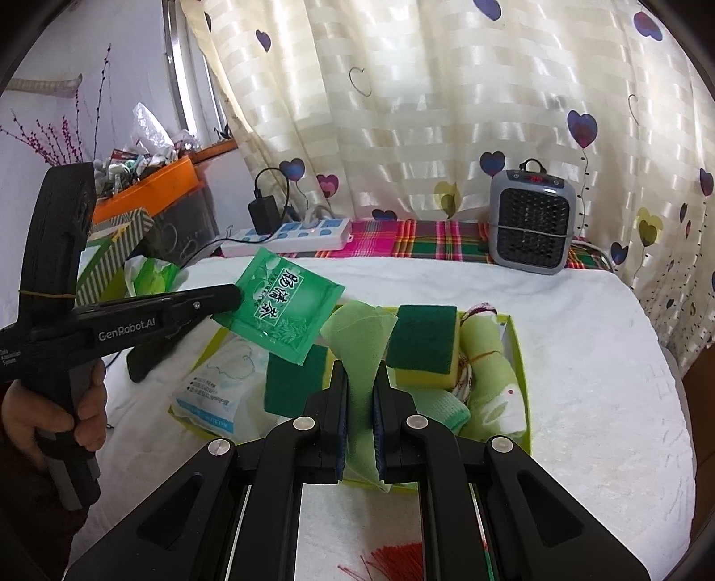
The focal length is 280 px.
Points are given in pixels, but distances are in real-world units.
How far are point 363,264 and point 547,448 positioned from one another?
31.7 centimetres

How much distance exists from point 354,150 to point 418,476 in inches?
18.04

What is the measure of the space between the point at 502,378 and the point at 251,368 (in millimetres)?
186

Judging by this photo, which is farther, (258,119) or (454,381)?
(258,119)

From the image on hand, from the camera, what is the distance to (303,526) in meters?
0.141

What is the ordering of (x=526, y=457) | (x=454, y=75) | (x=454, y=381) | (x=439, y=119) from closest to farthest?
(x=526, y=457) → (x=454, y=381) → (x=454, y=75) → (x=439, y=119)

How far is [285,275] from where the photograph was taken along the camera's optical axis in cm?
20.3

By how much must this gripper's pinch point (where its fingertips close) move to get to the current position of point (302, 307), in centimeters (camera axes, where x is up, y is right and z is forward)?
(3.1, -3.9, 6.7)

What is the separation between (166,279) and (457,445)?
0.482 meters

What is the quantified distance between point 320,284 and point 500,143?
1.180ft

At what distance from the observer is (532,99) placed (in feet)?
0.874

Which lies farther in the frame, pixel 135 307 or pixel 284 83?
pixel 284 83

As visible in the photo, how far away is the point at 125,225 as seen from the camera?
0.306 m

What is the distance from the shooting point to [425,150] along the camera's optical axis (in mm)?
393

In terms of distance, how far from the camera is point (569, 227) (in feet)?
0.841

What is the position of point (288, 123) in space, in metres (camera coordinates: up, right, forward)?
(0.304, -0.116, 0.393)

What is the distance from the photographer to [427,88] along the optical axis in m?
0.328

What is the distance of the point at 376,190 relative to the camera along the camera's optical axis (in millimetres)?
459

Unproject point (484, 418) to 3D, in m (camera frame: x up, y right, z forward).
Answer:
(-0.073, 0.079, 0.144)

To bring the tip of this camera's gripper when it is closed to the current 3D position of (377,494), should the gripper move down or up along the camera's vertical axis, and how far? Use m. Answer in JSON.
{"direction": "down", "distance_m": 0.097}

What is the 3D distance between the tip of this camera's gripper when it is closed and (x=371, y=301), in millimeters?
190

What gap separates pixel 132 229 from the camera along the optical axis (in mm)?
312

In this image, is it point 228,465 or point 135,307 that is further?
point 135,307

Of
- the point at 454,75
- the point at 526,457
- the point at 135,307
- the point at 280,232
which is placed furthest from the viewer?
the point at 280,232

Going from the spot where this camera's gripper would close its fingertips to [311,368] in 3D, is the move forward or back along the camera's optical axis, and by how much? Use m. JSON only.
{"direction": "forward", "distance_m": 0.048}

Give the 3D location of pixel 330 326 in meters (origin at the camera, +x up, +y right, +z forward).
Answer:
(-0.011, -0.010, 0.111)

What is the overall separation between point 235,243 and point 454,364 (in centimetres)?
46.1
